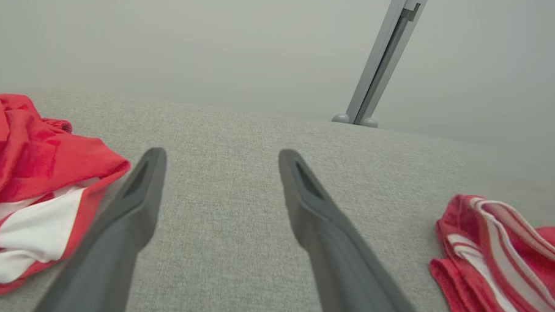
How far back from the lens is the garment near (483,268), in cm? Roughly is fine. about 23 cm
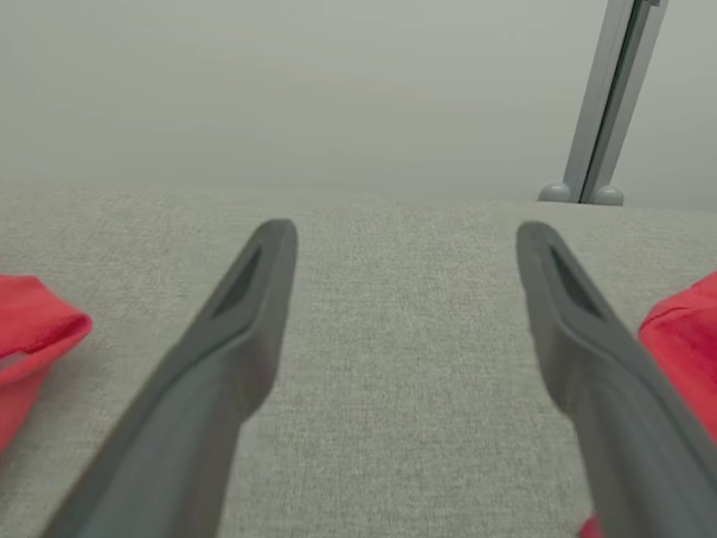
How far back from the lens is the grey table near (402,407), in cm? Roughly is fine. about 25 cm
